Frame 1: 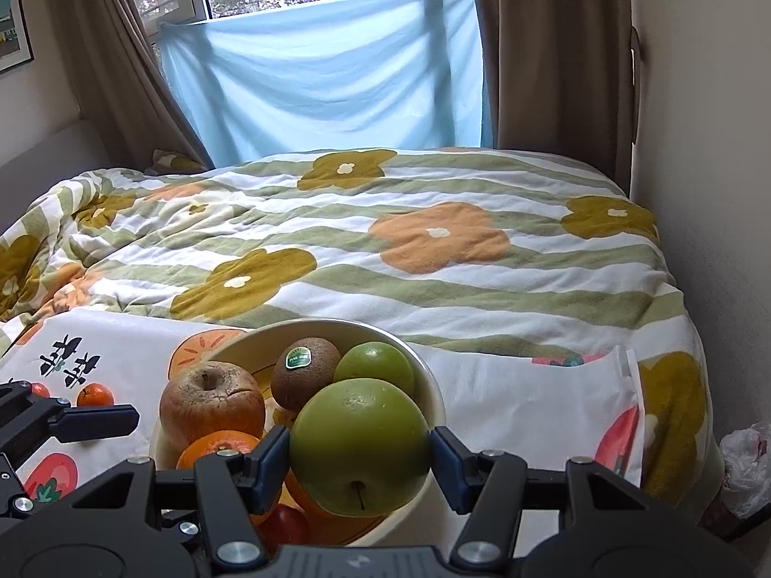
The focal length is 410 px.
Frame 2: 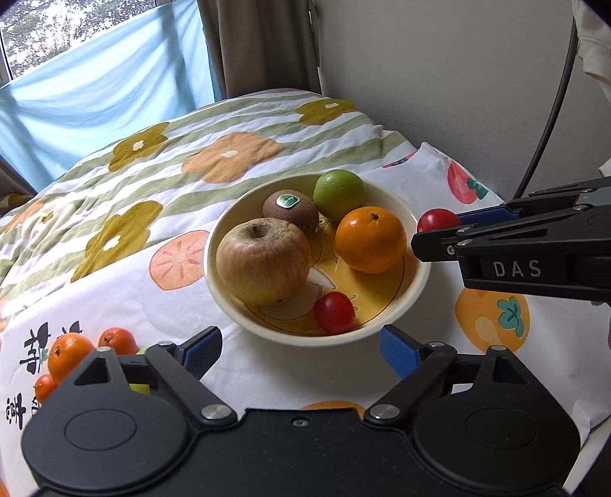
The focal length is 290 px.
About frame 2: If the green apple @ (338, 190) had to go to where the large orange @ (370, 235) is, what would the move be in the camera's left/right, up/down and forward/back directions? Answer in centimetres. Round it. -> Right 2cm / down 5cm / back 4cm.
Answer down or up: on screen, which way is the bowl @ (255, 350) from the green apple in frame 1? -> Up.
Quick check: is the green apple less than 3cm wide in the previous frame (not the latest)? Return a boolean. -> False
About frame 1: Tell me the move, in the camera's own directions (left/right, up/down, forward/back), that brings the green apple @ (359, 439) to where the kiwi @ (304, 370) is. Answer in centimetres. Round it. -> Left 4cm / up 1cm / forward 16cm.
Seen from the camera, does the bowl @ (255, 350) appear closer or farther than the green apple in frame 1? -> Farther.
